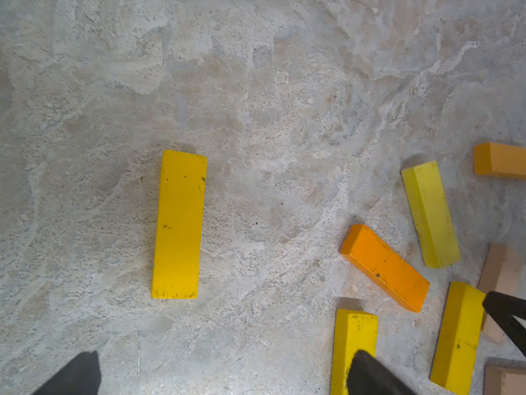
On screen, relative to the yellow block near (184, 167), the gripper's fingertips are lower.
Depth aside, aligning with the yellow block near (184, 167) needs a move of 25 millimeters to the left and 29 millimeters up.
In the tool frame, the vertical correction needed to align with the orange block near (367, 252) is 40 millimeters down.
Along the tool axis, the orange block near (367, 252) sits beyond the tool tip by 114 millimeters.
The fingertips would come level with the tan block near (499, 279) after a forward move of 140 millimeters.
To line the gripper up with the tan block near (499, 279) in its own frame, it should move 266 millimeters to the right and 87 millimeters down.
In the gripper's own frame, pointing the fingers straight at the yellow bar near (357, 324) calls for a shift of 102 millimeters to the right and 80 millimeters down.
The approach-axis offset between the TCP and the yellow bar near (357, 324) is 83 millimeters.
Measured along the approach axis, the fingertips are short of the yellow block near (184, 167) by 106 millimeters.
